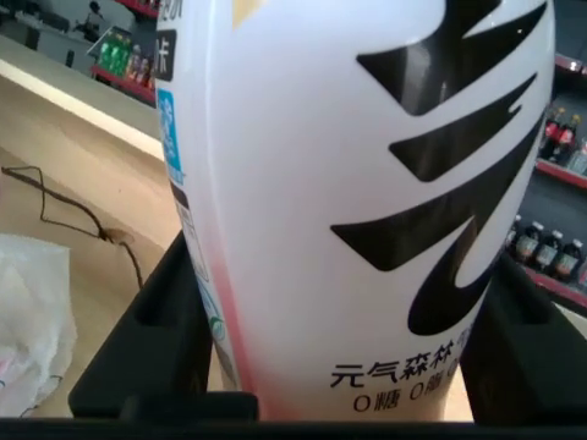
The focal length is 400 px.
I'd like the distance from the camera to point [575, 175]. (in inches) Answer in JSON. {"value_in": 57.3}
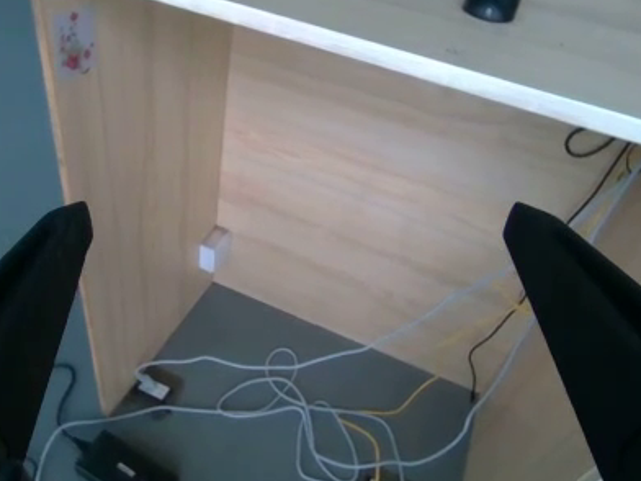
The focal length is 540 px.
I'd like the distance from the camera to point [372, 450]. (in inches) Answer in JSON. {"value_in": 45.9}
